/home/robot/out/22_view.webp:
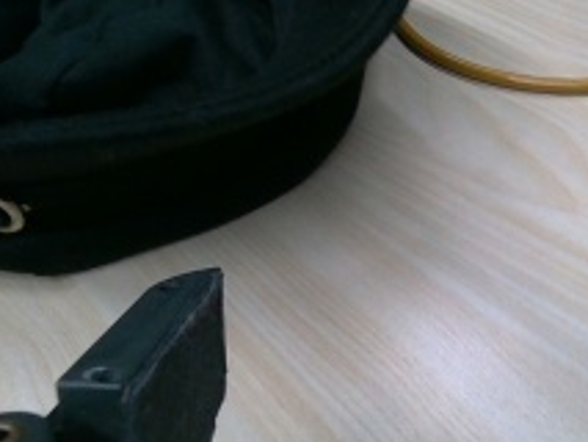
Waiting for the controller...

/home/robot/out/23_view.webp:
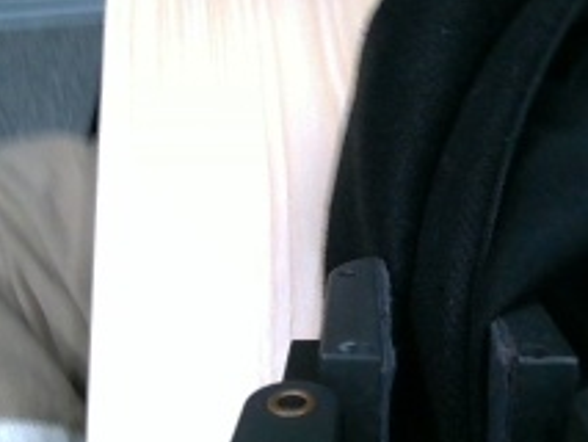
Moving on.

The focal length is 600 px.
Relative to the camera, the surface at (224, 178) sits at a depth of 7.8 inches.
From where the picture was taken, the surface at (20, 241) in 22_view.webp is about 8.0 inches away.
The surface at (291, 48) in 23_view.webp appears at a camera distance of 8.9 inches.
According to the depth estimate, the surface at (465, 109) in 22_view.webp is 8.8 inches from the camera.
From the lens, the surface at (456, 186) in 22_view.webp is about 7.8 inches away.
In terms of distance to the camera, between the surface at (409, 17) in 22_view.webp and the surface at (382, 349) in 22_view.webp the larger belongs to the surface at (409, 17) in 22_view.webp.
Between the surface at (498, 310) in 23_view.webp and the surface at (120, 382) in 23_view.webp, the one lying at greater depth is the surface at (120, 382) in 23_view.webp.
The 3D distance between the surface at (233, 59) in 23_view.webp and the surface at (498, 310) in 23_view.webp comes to 6.6 inches.
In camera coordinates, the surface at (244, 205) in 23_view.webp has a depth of 7.6 inches.
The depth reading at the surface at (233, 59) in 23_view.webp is 8.9 inches.
